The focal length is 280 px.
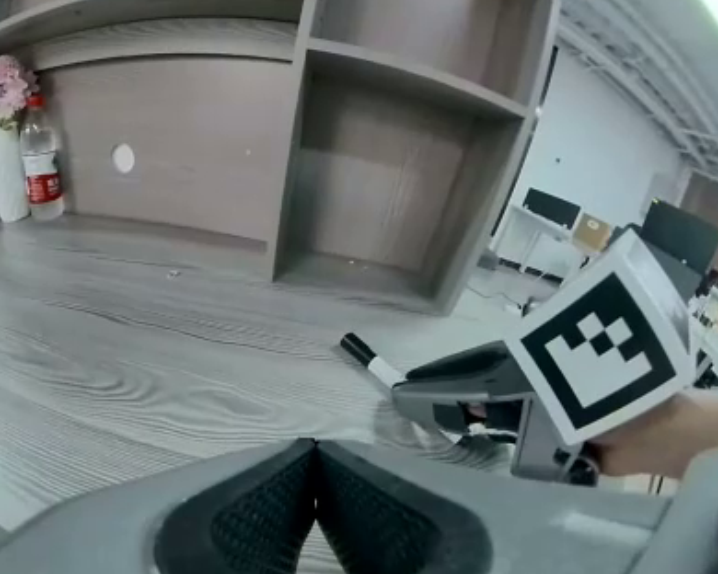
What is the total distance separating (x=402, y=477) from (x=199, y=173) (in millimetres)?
469

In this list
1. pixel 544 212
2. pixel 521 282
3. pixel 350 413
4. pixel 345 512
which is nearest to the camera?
pixel 345 512

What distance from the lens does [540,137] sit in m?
2.804

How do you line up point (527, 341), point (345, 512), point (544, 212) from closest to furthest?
point (345, 512) < point (527, 341) < point (544, 212)

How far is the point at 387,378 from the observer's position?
24.1 cm

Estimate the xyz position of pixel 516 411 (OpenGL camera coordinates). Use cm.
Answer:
(9.8, -7.3, -15.3)

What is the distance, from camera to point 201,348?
8.51 inches

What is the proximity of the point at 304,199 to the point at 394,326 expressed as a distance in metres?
0.239

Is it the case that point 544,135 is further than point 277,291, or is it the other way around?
point 544,135

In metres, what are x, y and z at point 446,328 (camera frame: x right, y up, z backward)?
(0.116, -0.053, -0.361)

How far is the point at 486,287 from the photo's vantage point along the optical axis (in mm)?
2555

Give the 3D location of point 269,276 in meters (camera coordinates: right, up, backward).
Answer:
(-0.111, 0.014, -0.336)

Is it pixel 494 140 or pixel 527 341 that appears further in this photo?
pixel 494 140

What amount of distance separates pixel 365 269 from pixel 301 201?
14.8cm

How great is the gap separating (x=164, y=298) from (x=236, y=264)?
0.119 metres

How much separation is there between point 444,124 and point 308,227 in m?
0.261

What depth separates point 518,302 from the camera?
2.501 metres

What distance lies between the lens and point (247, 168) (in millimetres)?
387

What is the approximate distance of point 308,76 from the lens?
27.4 centimetres

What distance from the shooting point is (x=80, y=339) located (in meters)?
0.171

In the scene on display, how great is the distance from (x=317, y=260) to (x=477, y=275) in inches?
105.36

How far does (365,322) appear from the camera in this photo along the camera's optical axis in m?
0.322

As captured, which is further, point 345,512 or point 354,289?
point 354,289
